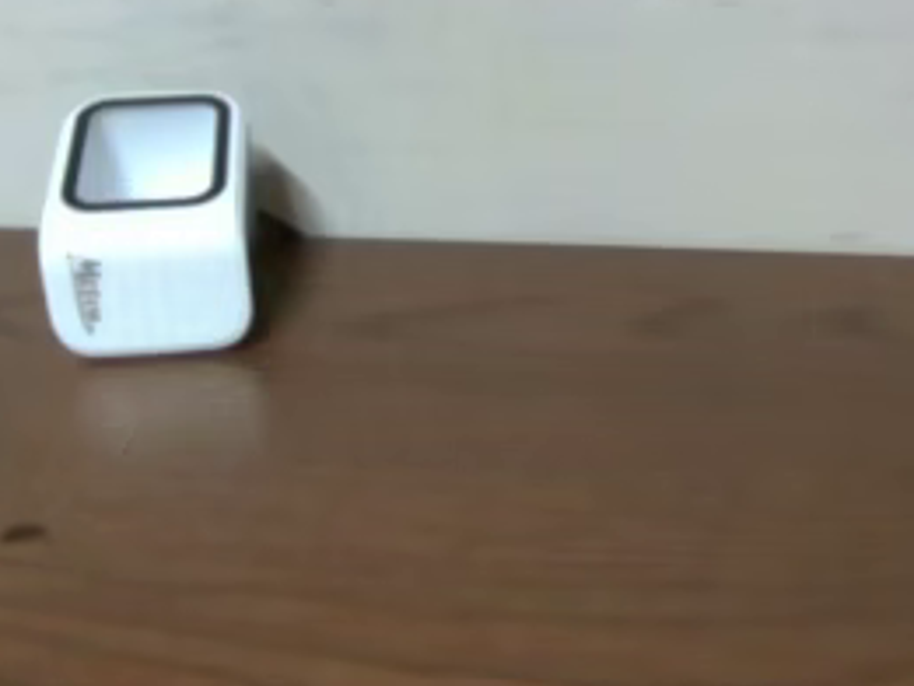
The z-distance from the camera to the scanner located at (159, 225) is 48.4 cm.
The span of the scanner located at (159, 225) from edge to edge is 8.8 cm.
